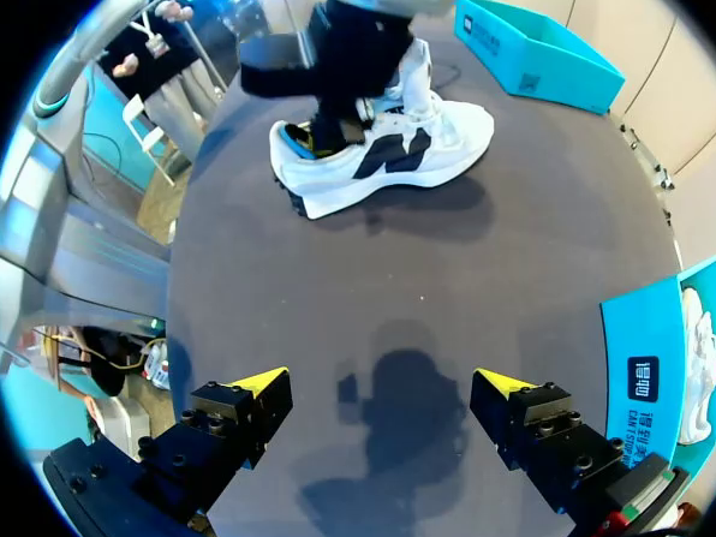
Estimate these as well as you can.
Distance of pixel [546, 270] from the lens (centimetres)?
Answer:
Pixel [546, 270] sits about 25cm away.
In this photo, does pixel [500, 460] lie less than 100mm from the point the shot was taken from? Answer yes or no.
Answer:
No
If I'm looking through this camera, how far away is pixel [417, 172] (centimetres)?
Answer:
Somewhere near 28cm.
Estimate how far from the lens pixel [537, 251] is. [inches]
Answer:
Roughly 10in from the viewpoint.
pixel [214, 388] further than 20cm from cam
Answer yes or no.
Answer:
No
